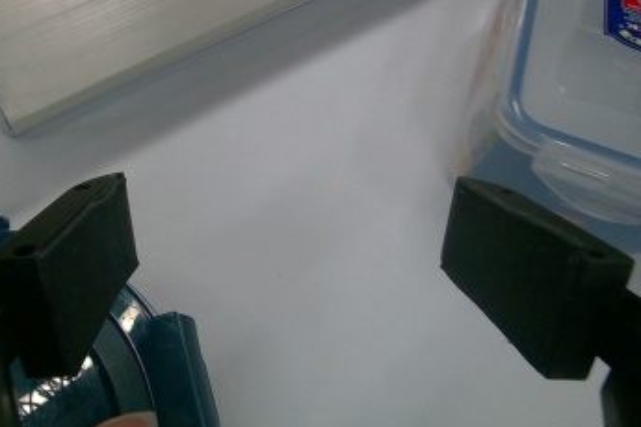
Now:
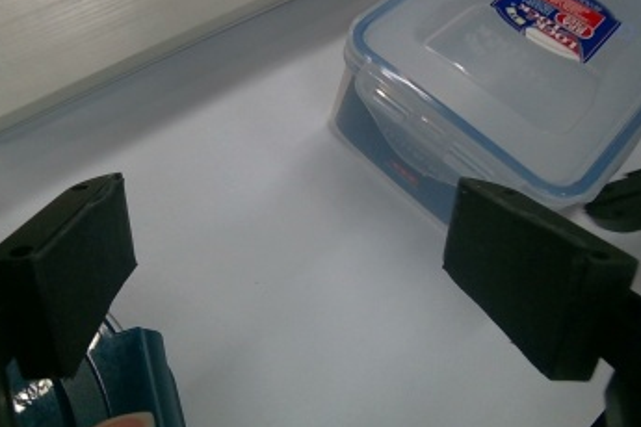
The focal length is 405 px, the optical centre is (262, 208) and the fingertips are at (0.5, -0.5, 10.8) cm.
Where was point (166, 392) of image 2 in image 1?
[200, 376]
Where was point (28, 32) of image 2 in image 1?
[56, 32]
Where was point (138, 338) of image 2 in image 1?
[174, 323]
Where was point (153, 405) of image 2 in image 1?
[189, 387]
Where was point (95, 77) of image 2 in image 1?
[121, 75]
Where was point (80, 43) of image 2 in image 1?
[106, 43]
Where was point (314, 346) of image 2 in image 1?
[333, 337]
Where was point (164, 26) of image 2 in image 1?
[187, 27]
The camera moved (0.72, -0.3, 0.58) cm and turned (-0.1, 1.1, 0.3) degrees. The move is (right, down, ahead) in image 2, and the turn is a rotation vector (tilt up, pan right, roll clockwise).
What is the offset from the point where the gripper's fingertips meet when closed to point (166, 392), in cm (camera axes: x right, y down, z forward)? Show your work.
Same point in image 1: (200, 376)
Lens distortion: small
Without the rotation = (200, 376) rotated by (0.1, -1.1, -0.3) degrees = (193, 376)
Parallax in x = 193 - 166 = 27 px
Pixels from centre = 193 - 262 = -69 px
Depth = (focal length * move right - pixels from centre * move ahead) / parallax = (405 * 0.72 - (-69) * 0.58) / 27 = (291.6 - (-40.02)) / 27 = 331.62 / 27 = 12.3 cm
Right of the camera = (x - centre x) * depth / focal length = (166 - 262) * 12.3 / 405 = -2.9 cm
Down from the camera = (y - centre y) * depth / focal length = (392 - 208) * 12.3 / 405 = 5.6 cm
Offset = (right, down, depth) - fingertips = (-2.9, 5.6, 12.3) - (0.5, -0.5, 10.8) = (-3.4, 6.1, 1.5) cm
Between the fingers? no
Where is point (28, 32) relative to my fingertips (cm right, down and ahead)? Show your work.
Same point in image 1: (56, 32)
Lens distortion: small
Without the rotation = (56, 32) rotated by (0.1, -1.1, -0.3) degrees = (45, 30)
Parallax in x = 45 - 28 = 17 px
Pixels from centre = 45 - 262 = -217 px
Depth = (focal length * move right - pixels from centre * move ahead) / parallax = (405 * 0.72 - (-217) * 0.58) / 17 = (291.6 - (-125.86)) / 17 = 417.46 / 17 = 24.6 cm
Right of the camera ≈ -14.4 cm
Down from the camera ≈ -10.8 cm
Offset = (right, down, depth) - fingertips = (-14.4, -10.8, 24.6) - (0.5, -0.5, 10.8) = (-14.9, -10.3, 13.8) cm
Between the fingers? no
